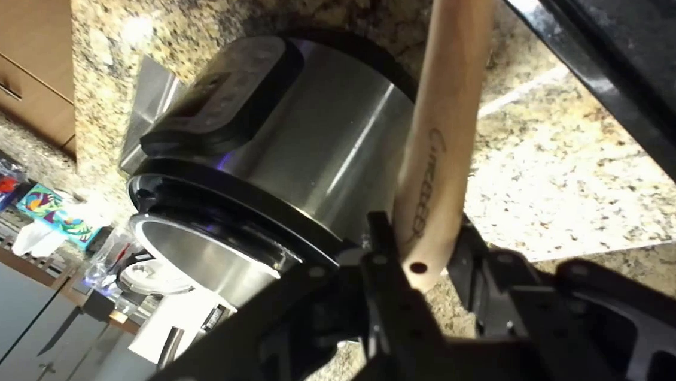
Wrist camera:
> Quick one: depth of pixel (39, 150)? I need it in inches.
about 44 in
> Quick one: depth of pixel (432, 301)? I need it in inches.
about 25 in
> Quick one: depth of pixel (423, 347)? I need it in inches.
about 3 in
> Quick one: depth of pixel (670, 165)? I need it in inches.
about 11 in
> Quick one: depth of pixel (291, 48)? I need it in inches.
about 13 in
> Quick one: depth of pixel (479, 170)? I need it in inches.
about 17 in
